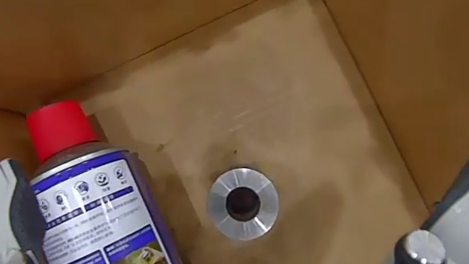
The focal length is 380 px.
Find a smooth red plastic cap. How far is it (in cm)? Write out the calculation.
Position in the image: (59, 126)
Edges: (31, 139), (86, 116)
Size in pixels = √((86 - 31)² + (139 - 116)²) = 60 px
Physical size ≈ 3.1 cm
Distance from the camera = focal length · physical size / size in pixels = 380 · 3.1 / 60 = 19.6 cm
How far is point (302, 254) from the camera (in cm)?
24.3
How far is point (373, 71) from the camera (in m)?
0.23
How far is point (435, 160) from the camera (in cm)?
20.4
